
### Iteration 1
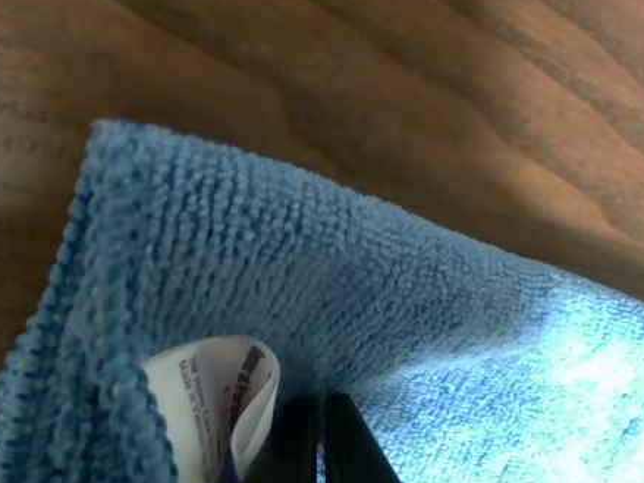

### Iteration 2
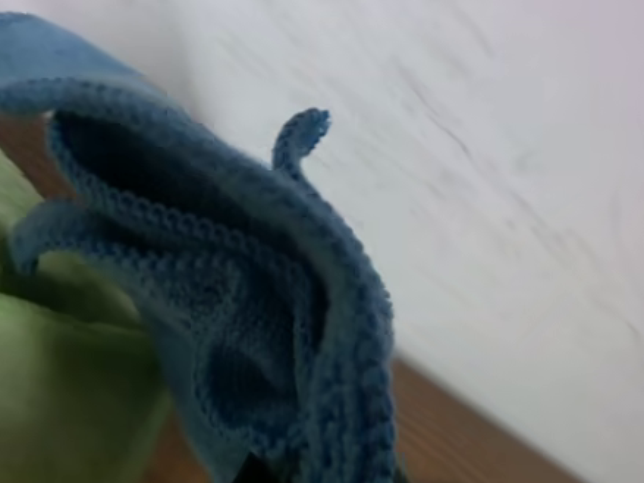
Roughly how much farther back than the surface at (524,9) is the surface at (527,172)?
Around 6.0cm deeper.
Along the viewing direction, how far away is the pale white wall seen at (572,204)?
It's roughly 29.4cm from the lens.
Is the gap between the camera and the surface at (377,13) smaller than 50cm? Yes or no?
Yes.
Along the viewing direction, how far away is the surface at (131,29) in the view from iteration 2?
About 26.1cm.
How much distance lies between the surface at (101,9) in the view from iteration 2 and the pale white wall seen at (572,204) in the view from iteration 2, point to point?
The distance is about 29.4cm.
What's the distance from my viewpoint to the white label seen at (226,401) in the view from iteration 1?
It's 7.4cm away.
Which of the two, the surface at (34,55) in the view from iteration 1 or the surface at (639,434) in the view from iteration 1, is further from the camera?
the surface at (639,434) in the view from iteration 1
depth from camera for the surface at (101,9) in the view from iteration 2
It's 25.5cm away.
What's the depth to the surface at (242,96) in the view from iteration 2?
About 27.9cm from the camera.
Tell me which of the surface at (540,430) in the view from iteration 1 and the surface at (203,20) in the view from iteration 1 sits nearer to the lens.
the surface at (203,20) in the view from iteration 1
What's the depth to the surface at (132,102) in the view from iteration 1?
Somewhere near 7.1cm.
